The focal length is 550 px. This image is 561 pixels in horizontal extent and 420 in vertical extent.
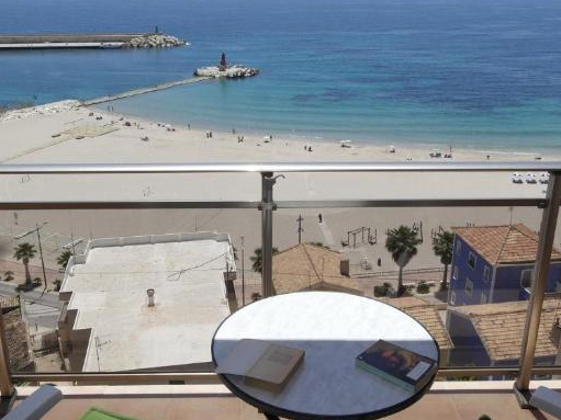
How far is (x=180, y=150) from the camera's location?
85.9ft

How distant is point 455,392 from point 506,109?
34536 millimetres

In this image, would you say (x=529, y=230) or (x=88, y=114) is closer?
(x=529, y=230)

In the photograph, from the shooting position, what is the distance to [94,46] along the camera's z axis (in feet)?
209

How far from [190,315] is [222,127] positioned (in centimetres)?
2901

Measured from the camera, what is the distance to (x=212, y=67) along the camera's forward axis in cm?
4976

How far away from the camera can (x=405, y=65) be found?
4732cm

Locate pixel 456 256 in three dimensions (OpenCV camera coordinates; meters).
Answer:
(0.97, 0.25, 3.04)

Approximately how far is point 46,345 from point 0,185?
777 mm

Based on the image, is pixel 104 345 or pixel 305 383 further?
pixel 104 345

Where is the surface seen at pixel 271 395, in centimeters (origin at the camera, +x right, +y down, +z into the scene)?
(-2, 50, 152)

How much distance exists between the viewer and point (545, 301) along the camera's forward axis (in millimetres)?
2479

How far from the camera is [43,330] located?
2492 mm

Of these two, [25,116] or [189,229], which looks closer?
[189,229]

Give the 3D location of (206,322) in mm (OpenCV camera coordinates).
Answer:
(-331, 507, 2509)

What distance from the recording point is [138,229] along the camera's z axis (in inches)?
95.6

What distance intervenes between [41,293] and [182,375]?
2.46ft

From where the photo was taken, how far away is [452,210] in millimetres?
2387

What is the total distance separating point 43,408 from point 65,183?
1.82 m

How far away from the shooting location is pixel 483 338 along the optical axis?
2.61 meters

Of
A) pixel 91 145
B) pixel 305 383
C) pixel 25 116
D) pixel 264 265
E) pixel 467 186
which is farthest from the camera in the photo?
pixel 25 116

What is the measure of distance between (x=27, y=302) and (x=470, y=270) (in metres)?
2.10

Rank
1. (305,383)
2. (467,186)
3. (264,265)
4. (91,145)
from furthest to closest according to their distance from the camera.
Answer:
(91,145), (467,186), (264,265), (305,383)
